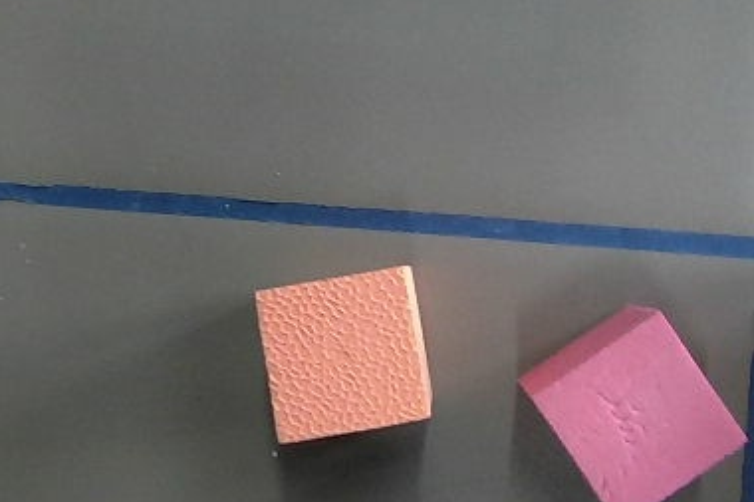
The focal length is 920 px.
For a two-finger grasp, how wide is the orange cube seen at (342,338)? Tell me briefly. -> To grasp the orange cube seen at (342,338), the gripper must open about 2.4in.
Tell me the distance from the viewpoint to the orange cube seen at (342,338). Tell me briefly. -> The depth of the orange cube seen at (342,338) is 13.9in.
